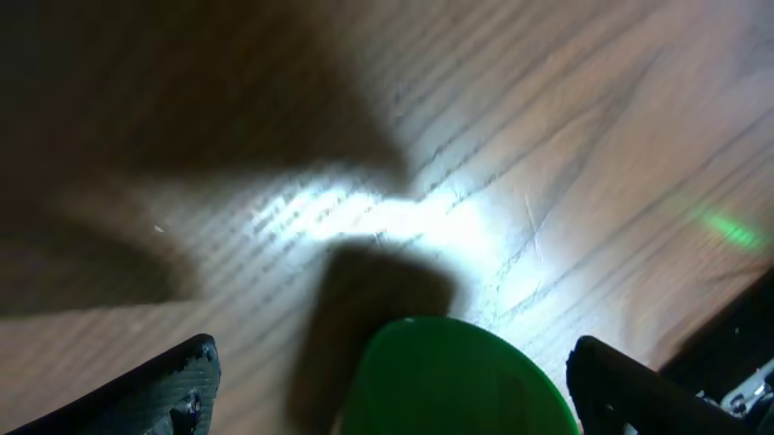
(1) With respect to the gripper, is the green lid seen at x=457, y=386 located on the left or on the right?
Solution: Right
